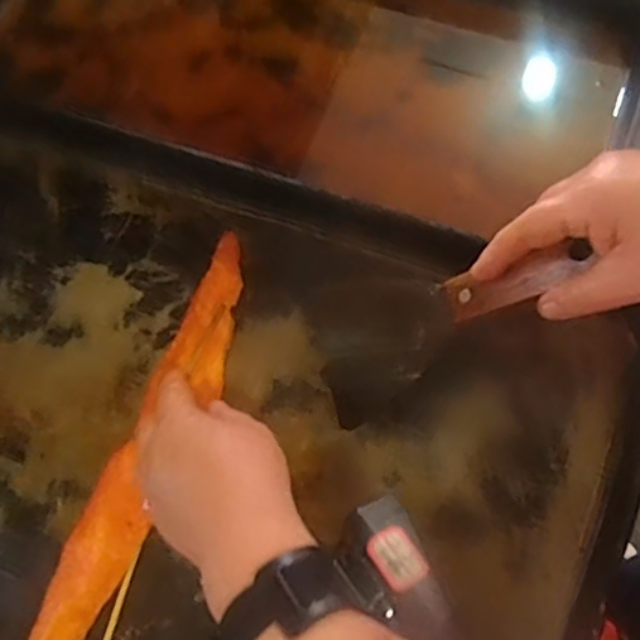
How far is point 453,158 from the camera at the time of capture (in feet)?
1.980

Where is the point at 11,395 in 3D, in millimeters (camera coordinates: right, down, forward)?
(-220, 55, 544)

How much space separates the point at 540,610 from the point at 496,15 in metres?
0.512

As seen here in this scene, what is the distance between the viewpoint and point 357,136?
0.624 meters

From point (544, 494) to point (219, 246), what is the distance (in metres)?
0.284

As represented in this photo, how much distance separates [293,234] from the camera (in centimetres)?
52.8

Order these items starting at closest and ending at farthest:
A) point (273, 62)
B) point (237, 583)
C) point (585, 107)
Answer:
point (237, 583), point (585, 107), point (273, 62)

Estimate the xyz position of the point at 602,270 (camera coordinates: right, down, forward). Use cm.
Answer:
(13.3, -2.3, 33.0)

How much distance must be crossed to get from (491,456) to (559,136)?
0.286 meters

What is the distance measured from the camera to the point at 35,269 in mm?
561

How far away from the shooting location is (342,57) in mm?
645

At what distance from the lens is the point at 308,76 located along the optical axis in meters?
0.643

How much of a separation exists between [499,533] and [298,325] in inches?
7.65

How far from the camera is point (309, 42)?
0.656 m

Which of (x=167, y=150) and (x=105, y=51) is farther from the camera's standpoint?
(x=105, y=51)

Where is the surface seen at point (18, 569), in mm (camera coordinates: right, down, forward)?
(-206, 172, 514)

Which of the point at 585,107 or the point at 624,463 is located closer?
the point at 624,463

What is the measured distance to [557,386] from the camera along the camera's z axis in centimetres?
47.2

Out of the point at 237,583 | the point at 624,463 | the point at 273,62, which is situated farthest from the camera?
the point at 273,62

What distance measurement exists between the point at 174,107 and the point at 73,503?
13.65 inches

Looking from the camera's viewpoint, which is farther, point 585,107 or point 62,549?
point 585,107

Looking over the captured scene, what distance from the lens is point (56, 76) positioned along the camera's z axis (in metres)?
0.688

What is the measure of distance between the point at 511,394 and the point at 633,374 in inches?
3.14
